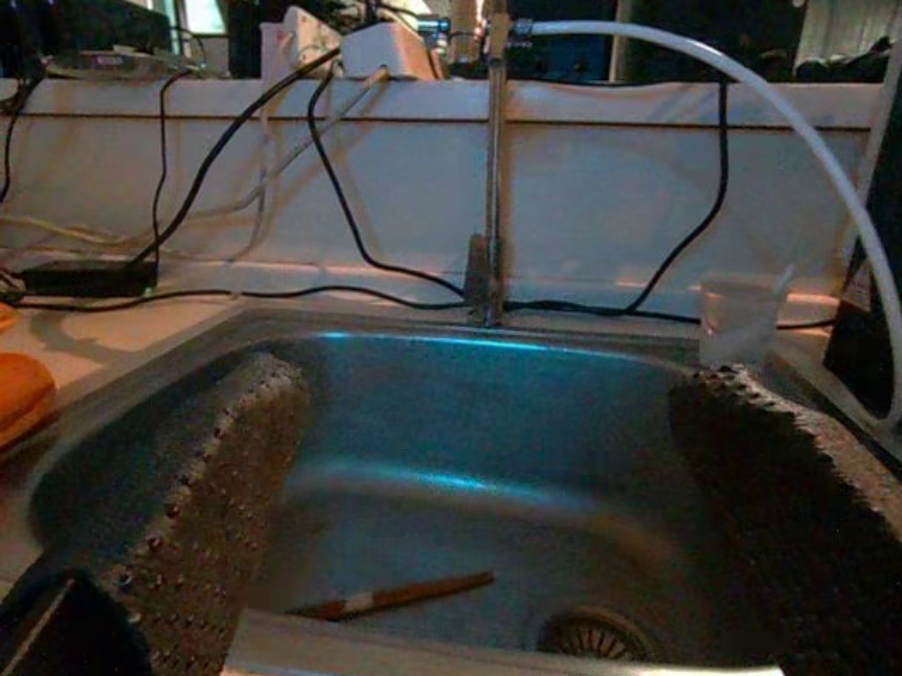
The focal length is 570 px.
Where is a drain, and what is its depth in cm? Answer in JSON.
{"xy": [596, 634], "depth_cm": 43.4}
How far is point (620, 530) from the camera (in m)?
0.515
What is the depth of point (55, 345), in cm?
49.5
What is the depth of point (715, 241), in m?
0.560
